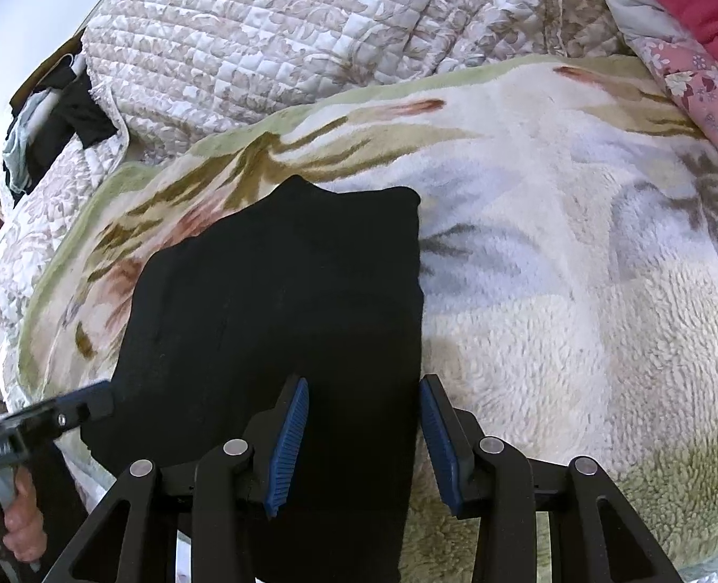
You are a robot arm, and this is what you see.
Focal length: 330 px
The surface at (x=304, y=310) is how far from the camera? 14.1 cm
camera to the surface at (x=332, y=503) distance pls 9.9 cm
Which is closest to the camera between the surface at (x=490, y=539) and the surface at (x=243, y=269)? The surface at (x=490, y=539)
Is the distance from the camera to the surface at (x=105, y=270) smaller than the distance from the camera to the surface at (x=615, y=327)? Nope
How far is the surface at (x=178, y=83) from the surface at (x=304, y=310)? 54.4 cm
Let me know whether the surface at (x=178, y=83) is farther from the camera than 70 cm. Nope
